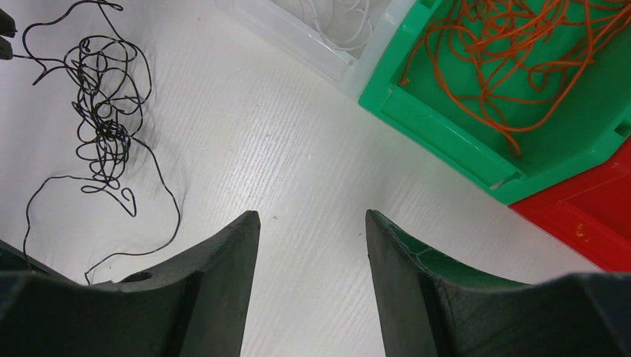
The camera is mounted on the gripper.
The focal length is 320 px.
**depth from camera for the red bin near (579, 210)**
In this image, the depth of the red bin near (579, 210) is roughly 0.189 meters.

**How should I move, left or right, to get my gripper in line with the red bin near (579, 210)?**
Measured against the claw, the red bin near (579, 210) lies right.

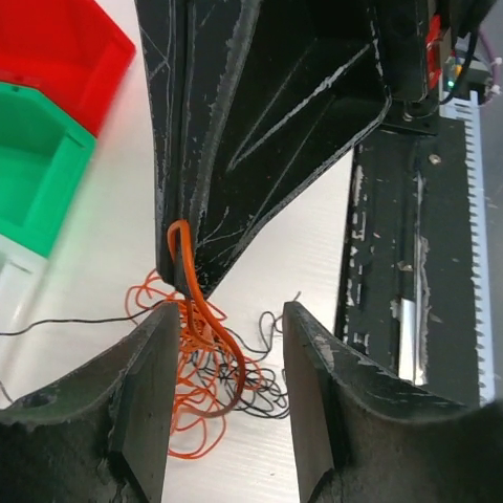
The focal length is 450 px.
**depth from camera for the red bin near (50, 46)**
In this image, the depth of the red bin near (50, 46) is roughly 0.459 meters.

**How should I move, left or right, to get my gripper in line with the red bin near (50, 46)?**
Measured against the claw, the red bin near (50, 46) lies left.

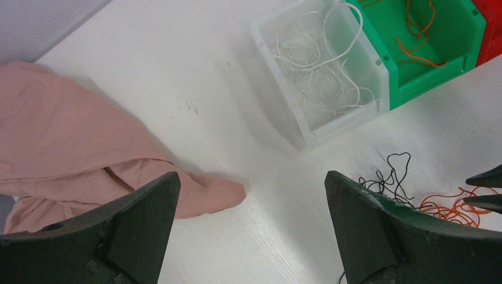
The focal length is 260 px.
**depth from camera for the pink cloth near (80, 156)**
In this image, the depth of the pink cloth near (80, 156) is roughly 0.360 meters.

**How should I move, left or right, to get my gripper in line with the pink cloth near (80, 156)?**
Measured against the claw, the pink cloth near (80, 156) lies left.

